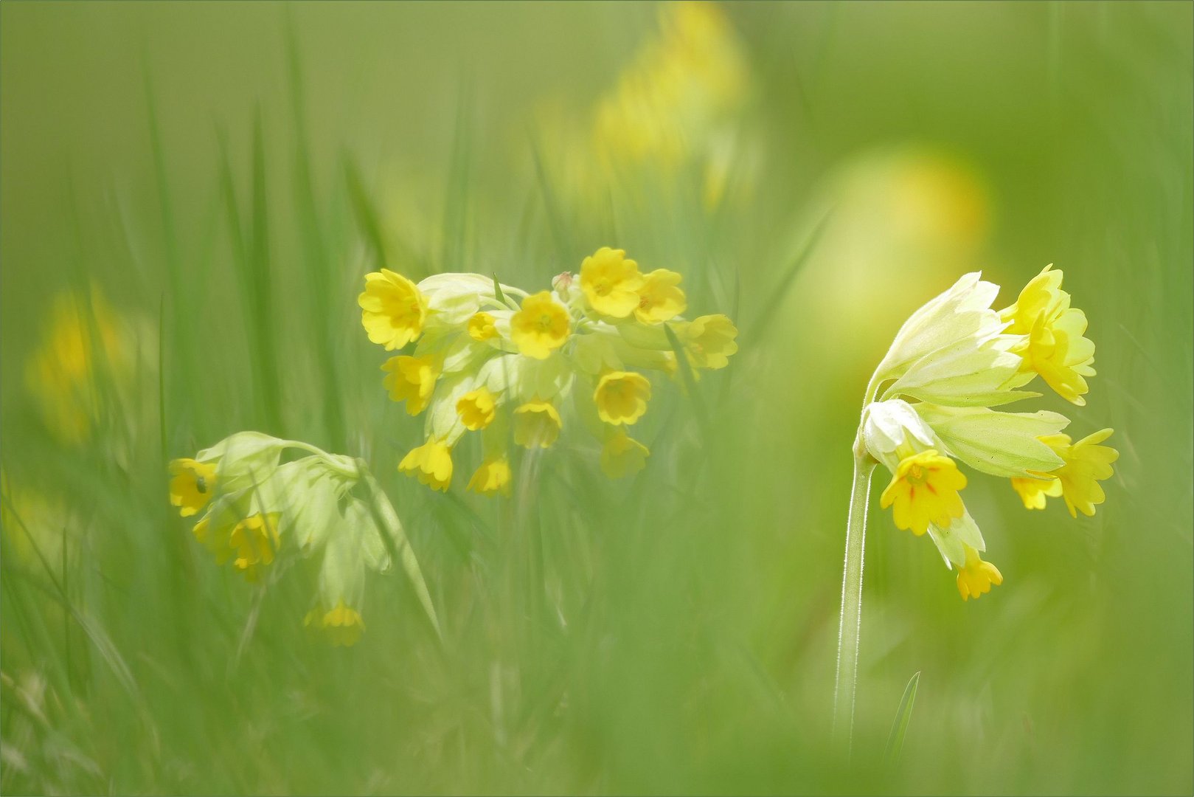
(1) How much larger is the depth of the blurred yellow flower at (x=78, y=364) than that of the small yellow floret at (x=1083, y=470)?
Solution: 6.4 centimetres
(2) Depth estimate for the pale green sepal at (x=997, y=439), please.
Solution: 23.4 centimetres
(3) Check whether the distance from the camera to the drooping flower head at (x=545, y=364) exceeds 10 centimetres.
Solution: yep
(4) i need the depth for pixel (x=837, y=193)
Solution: 28.6 centimetres
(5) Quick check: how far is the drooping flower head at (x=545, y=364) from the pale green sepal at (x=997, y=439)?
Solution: 6.5 centimetres
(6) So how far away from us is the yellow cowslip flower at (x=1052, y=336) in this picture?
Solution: 23.1 centimetres
